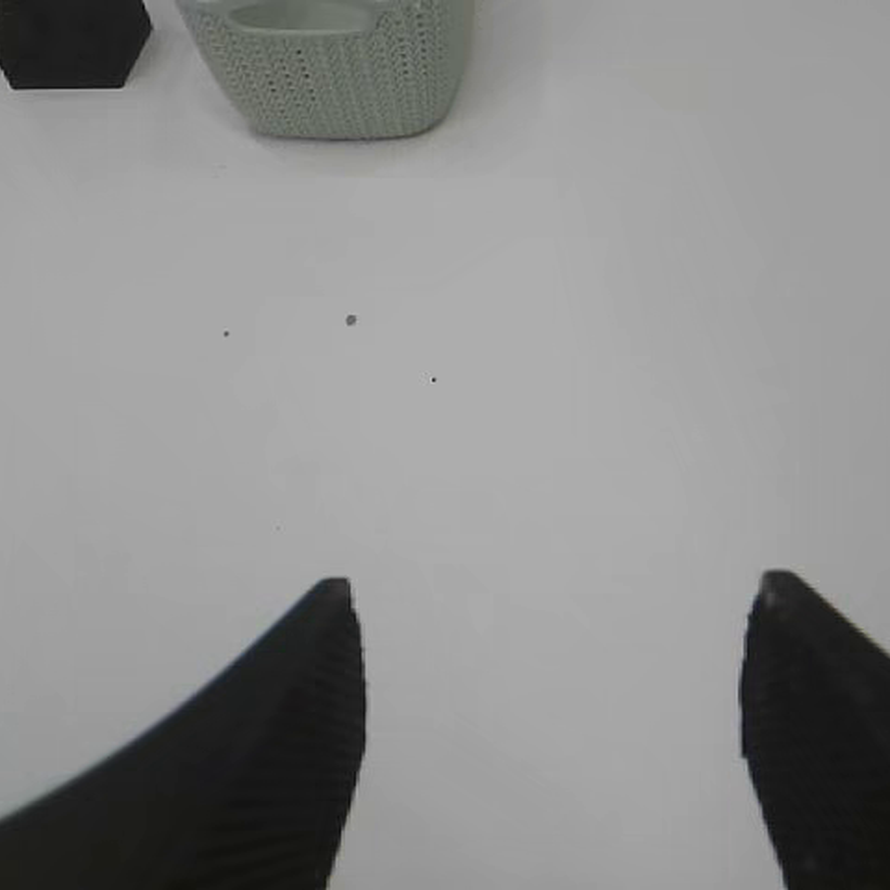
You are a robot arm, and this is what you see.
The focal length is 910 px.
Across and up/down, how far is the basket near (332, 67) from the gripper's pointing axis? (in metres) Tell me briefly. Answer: It's 0.106 metres to the left and 0.037 metres up.
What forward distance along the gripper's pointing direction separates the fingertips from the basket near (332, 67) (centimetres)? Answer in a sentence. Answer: Counting only the direction the gripper points, the basket near (332, 67) is ahead of the jaw tips by 42.0 centimetres.
